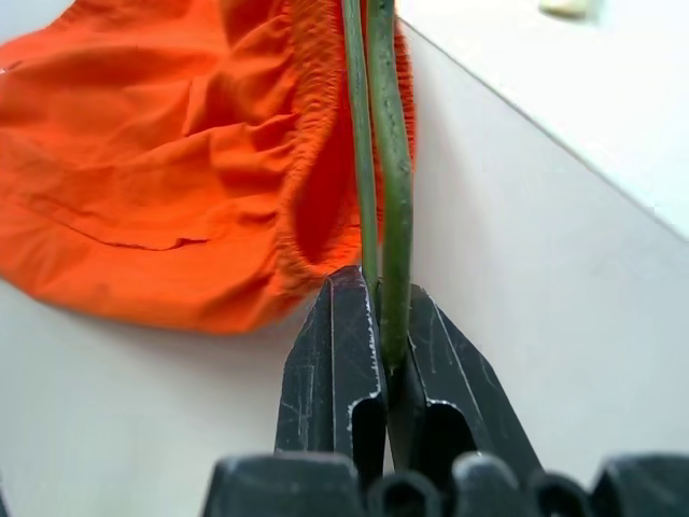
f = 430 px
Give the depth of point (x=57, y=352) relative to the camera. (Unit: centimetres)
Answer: about 20cm
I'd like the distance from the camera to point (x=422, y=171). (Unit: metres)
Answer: about 0.28m
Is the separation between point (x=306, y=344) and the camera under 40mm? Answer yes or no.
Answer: no
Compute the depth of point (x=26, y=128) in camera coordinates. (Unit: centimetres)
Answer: about 24cm
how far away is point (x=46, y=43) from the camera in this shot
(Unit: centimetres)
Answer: about 29cm
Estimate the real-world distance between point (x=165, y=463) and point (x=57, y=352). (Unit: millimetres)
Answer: about 76mm
